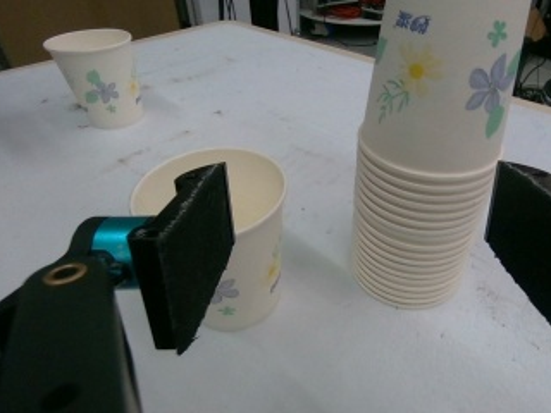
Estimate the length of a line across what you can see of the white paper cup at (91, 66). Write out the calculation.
Actual size ≈ 10.1 cm
Edge pixels: (85, 31), (103, 127)
Size in pixels = √((103 − 85)² + (127 − 31)²) = 98 px
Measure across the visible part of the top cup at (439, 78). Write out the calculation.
Actual size ≈ 5.6 cm
Edge pixels: (375, 66), (510, 93)
Size in pixels = √((510 − 375)² + (93 − 66)²) = 138 px
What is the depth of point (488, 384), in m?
0.186
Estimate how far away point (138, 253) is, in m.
0.072
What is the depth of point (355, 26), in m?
3.053
